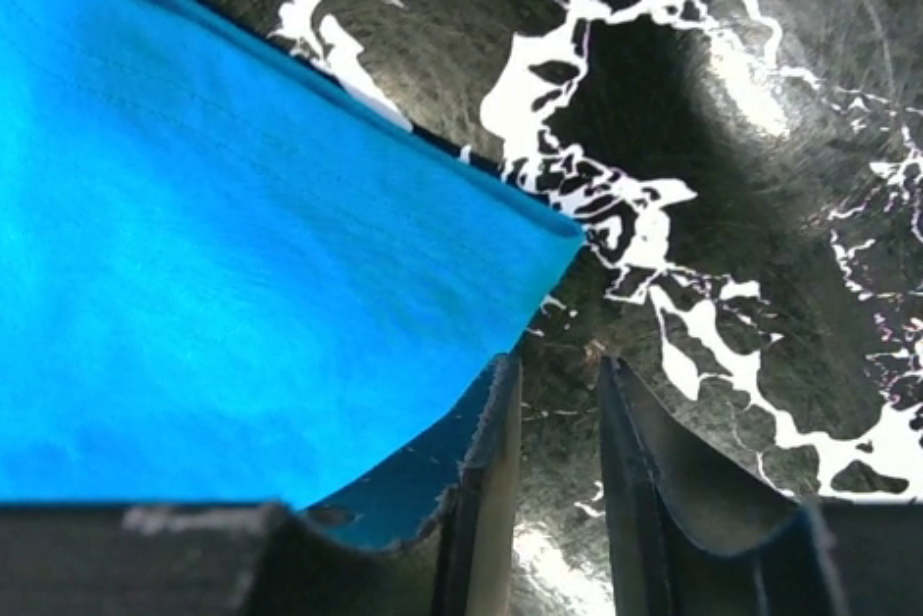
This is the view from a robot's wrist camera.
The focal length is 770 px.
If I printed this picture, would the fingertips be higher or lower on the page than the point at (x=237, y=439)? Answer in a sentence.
In the picture, the fingertips appear higher than the point at (x=237, y=439).
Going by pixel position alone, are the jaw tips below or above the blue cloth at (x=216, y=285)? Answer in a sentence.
The jaw tips appear below the blue cloth at (x=216, y=285) in the image.
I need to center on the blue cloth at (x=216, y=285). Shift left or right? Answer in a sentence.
To grasp the blue cloth at (x=216, y=285), the jaws have to slide left.
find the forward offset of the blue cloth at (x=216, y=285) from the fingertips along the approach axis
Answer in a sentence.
The forward offset of the blue cloth at (x=216, y=285) from the gripper's fingertips along the approach axis is 0.7 inches.
